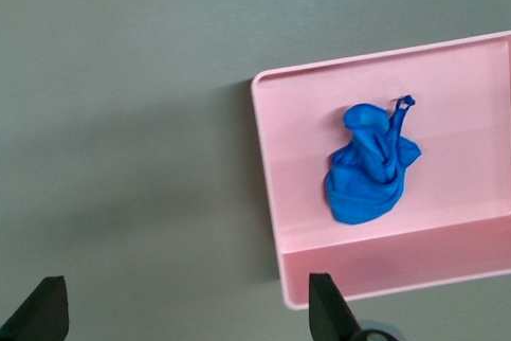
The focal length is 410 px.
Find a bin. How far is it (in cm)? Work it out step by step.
Pixel: (467, 78)
Opposite edges: (398, 50), (437, 284)
Size in the image = sqrt((437 - 398)**2 + (284 - 50)**2) = 237 px
Physical size ~ 25.3 cm
Depth = focal length * physical size / size in the image = 410 * 25.3 / 237 = 43.8 cm
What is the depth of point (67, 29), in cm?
45.1
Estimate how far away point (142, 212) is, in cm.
48.9
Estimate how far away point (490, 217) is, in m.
0.50
